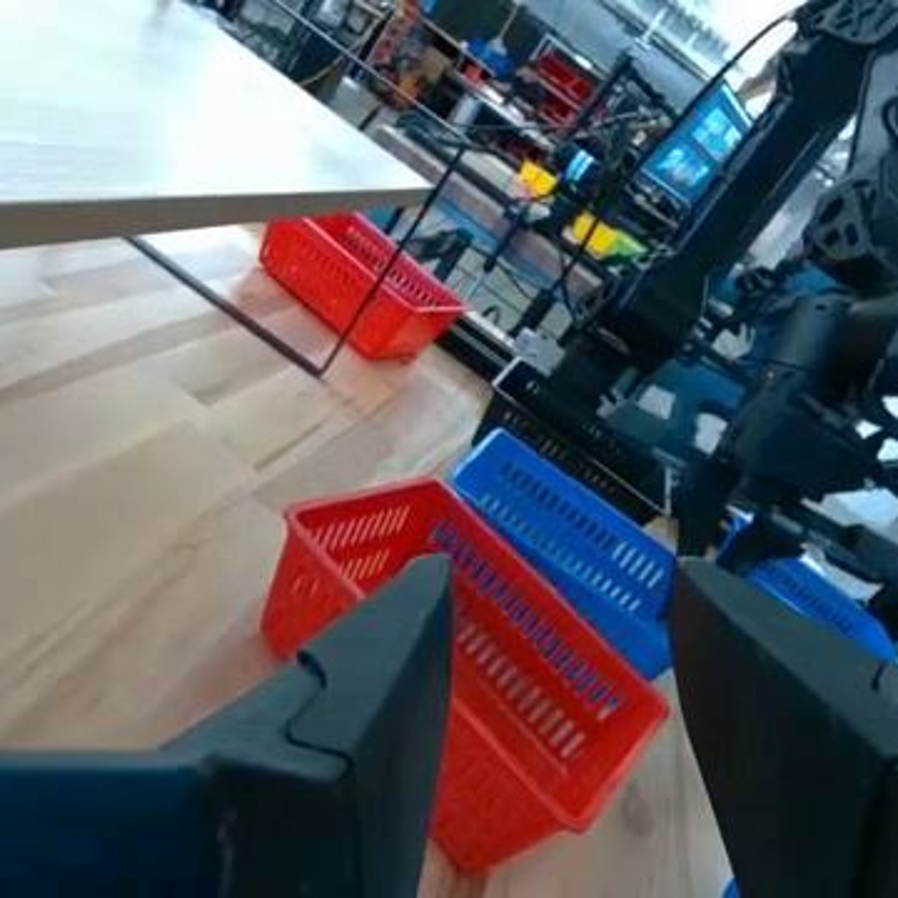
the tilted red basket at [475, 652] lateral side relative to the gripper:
Left
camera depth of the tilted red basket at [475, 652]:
38.0cm
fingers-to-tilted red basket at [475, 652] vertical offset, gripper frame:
16.1cm down
